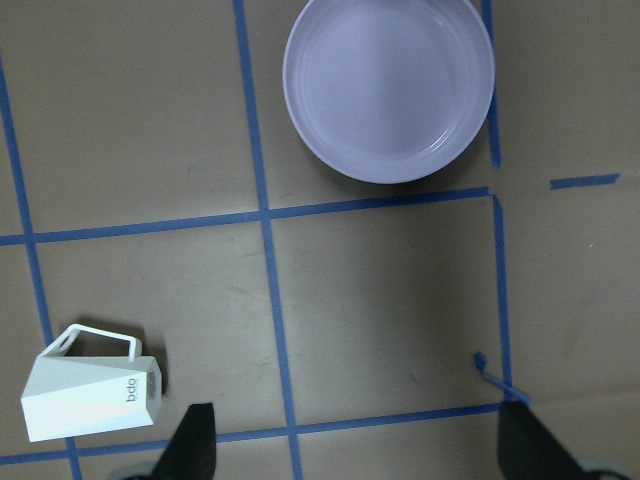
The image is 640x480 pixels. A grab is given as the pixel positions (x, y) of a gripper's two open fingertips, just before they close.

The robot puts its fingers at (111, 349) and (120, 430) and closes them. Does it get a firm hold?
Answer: Yes

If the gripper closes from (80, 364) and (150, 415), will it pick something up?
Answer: No

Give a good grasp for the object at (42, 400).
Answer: [[102, 346], [109, 433]]

